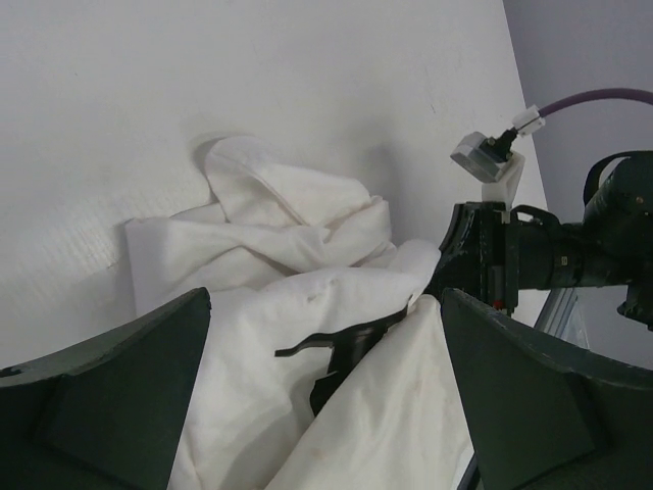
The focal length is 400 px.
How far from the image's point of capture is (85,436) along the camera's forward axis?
7.4 cm

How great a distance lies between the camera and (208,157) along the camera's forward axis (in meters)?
0.266

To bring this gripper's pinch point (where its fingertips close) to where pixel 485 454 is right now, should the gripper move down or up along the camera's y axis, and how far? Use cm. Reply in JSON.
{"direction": "down", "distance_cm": 3.9}

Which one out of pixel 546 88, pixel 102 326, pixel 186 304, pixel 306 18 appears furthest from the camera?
pixel 546 88

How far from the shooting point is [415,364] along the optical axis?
270 mm

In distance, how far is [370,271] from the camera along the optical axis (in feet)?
0.842

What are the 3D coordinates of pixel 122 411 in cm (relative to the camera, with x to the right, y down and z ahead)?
(-4.5, 3.5, 8.7)

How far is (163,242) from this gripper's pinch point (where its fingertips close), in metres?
0.116

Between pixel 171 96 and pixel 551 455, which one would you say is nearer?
pixel 551 455

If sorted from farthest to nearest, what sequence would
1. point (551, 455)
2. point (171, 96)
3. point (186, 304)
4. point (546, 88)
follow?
point (546, 88) > point (171, 96) > point (186, 304) > point (551, 455)

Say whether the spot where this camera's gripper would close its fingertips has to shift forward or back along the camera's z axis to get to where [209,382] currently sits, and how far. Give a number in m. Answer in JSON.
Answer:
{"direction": "forward", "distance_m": 0.060}

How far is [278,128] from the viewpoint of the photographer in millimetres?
310

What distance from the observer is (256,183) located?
0.277 metres

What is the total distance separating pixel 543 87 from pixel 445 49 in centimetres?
27.9

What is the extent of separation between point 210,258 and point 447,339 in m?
0.165

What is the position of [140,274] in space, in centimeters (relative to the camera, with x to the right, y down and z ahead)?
(-10.9, 1.3, 23.0)

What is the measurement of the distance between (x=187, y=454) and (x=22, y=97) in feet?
0.659

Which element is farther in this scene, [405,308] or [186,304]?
[405,308]

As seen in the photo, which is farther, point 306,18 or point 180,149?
point 306,18

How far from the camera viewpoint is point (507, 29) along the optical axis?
0.621 m

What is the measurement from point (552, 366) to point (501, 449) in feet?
0.114

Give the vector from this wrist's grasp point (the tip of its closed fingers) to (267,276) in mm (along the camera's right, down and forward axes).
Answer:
(-41, 0, 135)

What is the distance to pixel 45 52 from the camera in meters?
0.205

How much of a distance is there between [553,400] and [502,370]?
0.073ft

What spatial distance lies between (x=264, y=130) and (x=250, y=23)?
0.077 meters

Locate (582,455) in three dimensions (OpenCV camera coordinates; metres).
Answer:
(0.043, 0.035, 0.068)

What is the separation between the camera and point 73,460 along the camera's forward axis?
0.234ft
